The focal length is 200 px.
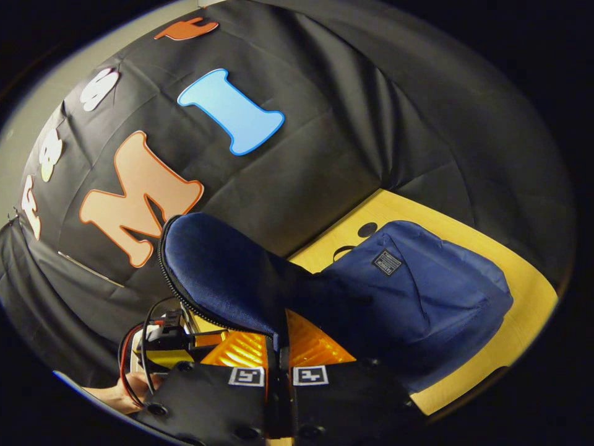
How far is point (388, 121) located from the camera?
1.790ft

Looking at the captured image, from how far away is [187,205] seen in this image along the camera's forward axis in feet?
1.610

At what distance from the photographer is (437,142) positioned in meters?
0.583

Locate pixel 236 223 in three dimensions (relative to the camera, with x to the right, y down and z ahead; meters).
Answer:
(-0.170, 0.000, 0.542)

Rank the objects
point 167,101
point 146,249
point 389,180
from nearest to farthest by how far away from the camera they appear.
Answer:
point 167,101 < point 146,249 < point 389,180

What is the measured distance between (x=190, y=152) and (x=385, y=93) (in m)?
0.677

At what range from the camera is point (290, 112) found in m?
0.482

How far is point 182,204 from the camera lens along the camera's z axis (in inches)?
19.06

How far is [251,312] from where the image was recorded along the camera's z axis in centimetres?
9.7

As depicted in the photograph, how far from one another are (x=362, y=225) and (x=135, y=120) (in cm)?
77.8

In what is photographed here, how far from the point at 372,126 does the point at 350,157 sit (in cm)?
15.4

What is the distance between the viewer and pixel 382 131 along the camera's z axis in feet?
1.833

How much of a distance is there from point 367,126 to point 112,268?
1.073 metres

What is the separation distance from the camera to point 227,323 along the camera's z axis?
90 mm

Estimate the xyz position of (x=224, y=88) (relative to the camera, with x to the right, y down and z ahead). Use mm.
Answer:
(-194, -445, 420)

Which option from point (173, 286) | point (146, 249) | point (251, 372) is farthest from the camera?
point (146, 249)

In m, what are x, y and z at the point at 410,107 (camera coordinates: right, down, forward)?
(0.431, -0.481, 0.524)

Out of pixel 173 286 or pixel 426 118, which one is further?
pixel 426 118

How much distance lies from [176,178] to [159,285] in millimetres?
454

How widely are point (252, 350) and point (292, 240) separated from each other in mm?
519

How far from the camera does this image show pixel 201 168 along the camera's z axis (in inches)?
18.57

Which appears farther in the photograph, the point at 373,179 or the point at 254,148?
the point at 373,179

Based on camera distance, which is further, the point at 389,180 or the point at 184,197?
the point at 389,180
